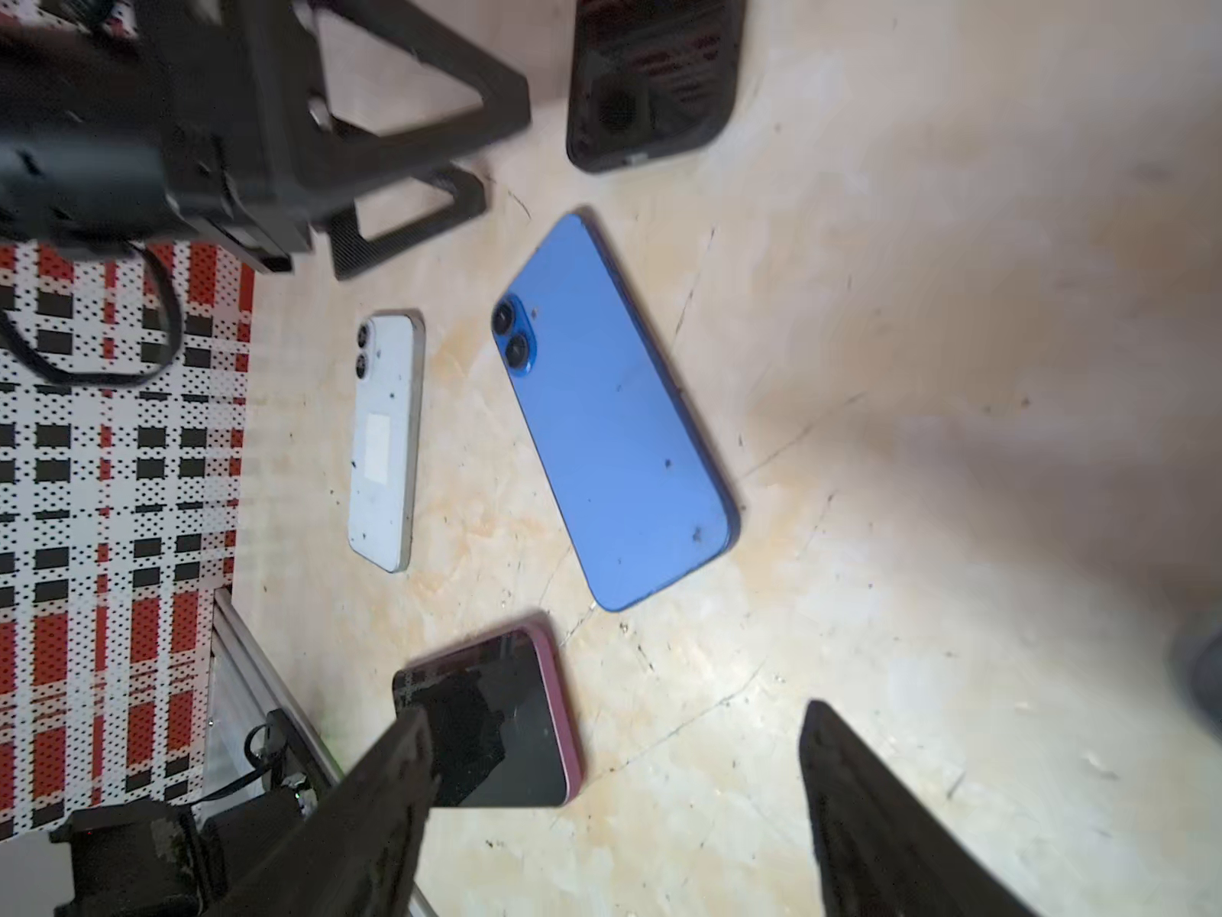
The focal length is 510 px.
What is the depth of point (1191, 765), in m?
0.108
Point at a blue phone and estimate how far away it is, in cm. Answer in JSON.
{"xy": [648, 507], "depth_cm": 19.0}
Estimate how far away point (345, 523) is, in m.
0.369
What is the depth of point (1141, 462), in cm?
11.3
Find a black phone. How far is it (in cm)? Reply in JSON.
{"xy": [657, 52], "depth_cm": 18.5}
